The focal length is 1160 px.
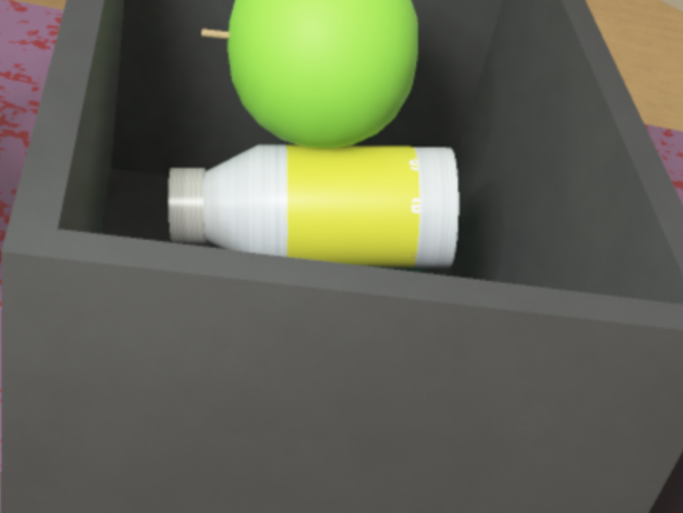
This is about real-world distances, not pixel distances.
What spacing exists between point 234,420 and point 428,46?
0.304 m

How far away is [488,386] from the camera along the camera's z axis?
326 mm

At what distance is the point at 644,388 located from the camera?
0.330 m

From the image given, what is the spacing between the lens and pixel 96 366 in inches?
12.30

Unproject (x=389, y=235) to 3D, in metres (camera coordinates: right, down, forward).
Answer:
(0.019, -0.008, 0.457)

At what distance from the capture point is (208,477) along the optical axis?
0.342 metres

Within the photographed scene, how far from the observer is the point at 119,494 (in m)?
0.344

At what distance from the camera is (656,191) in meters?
0.374

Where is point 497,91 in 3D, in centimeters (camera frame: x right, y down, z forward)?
(7.5, -7.9, 55.9)

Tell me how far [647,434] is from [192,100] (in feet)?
1.079

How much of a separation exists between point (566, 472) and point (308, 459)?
0.262 ft

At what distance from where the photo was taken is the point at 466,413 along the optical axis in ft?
1.090

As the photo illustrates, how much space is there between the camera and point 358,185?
0.454 meters

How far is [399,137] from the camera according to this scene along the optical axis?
61.4cm

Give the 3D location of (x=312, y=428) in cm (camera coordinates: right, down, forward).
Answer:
(-0.8, 4.9, 33.2)
